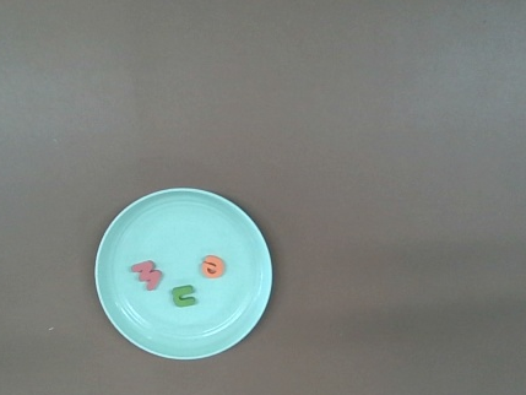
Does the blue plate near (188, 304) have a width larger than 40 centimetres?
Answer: no
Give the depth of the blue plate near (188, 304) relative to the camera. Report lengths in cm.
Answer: Depth: 56.0 centimetres.
